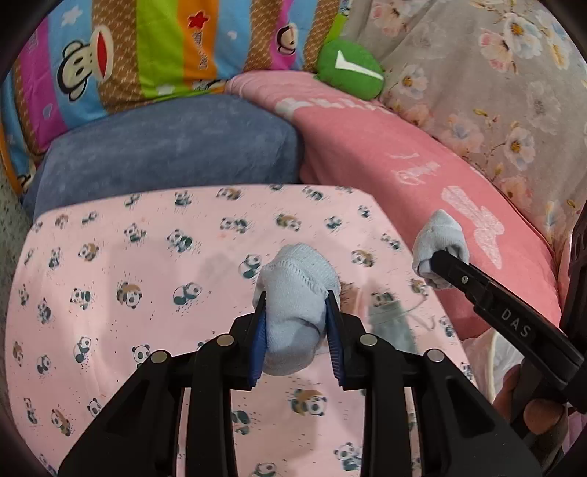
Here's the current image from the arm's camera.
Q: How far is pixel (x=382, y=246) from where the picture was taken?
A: 33.6 cm
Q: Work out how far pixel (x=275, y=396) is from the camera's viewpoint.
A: 17.1 cm
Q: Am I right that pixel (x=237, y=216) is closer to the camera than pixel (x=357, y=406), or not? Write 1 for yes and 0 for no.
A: 0
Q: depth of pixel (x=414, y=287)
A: 29.7 cm
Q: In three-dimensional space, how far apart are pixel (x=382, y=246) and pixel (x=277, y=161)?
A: 38.6 cm
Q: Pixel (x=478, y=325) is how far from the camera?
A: 34.7 cm
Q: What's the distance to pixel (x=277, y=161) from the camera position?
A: 58.9 cm
